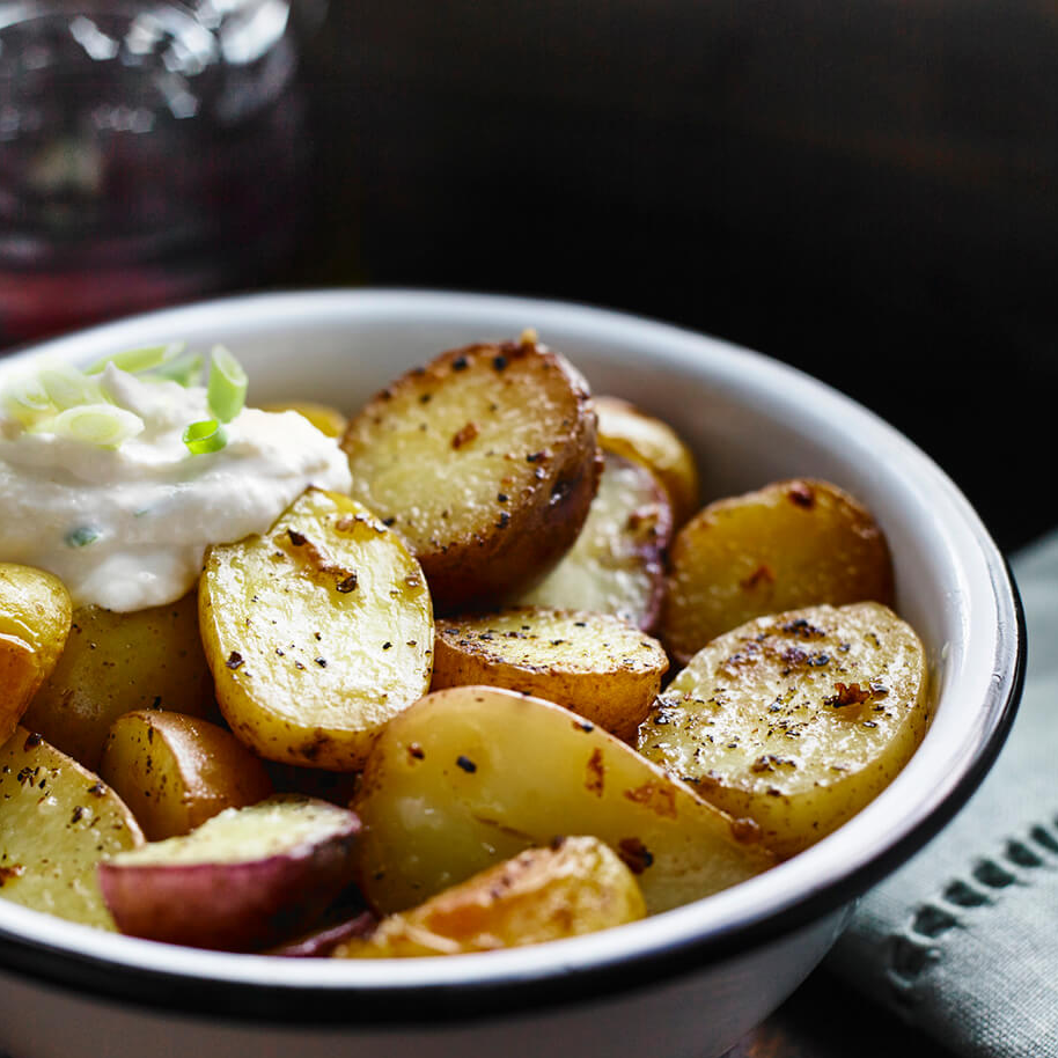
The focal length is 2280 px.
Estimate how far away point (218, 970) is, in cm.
25.9
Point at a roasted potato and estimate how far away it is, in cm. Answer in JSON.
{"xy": [530, 798], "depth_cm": 29.2}
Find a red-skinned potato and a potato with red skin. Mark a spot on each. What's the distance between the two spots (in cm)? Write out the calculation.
Red-skinned potato: pixel (235, 876), depth ≈ 27.0 cm
Potato with red skin: pixel (515, 906), depth ≈ 27.1 cm
Difference across the image ≈ 3.3 cm
Depth difference = 27.1 − 27.0 = 0.1 cm
Total distance = √(difference across the image² + depth difference²) = √(3.3² + 0.1²) = 3.3 cm
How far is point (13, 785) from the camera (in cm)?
30.8
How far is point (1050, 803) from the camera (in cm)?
38.8
